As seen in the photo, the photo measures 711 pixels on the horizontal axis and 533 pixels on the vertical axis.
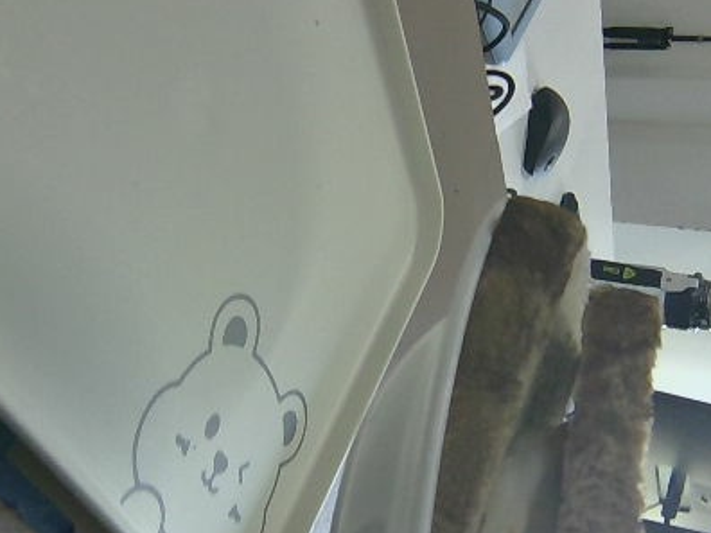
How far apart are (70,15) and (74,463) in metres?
0.141

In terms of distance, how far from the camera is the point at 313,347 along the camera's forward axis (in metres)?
0.407

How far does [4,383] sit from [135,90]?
104mm

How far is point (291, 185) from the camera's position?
1.215 feet

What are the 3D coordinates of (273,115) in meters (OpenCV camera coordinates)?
(-0.034, -0.063, 0.352)

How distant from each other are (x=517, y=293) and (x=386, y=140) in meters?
0.290

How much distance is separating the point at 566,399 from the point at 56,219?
0.164m

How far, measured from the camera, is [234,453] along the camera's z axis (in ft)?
1.165

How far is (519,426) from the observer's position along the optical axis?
0.159 metres

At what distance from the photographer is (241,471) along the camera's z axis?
0.363 meters

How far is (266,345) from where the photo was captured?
36.8 centimetres

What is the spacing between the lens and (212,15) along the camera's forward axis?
0.309m

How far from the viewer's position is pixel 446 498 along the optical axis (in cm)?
15.3

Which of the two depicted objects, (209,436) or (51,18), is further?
(209,436)

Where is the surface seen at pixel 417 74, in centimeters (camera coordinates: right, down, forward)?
(3.4, -10.6, 47.0)

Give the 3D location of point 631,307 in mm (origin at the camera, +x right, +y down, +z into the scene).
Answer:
(58, 9, 179)

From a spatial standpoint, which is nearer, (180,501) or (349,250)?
(180,501)

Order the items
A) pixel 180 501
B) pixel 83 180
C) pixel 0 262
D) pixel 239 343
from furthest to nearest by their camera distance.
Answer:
pixel 239 343, pixel 180 501, pixel 83 180, pixel 0 262

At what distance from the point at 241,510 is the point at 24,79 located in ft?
0.696

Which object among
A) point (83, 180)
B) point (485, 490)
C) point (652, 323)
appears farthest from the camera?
point (83, 180)

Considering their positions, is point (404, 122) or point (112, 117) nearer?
point (112, 117)

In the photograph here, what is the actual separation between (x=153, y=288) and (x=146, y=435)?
0.055 m

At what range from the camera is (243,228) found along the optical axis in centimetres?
34.2
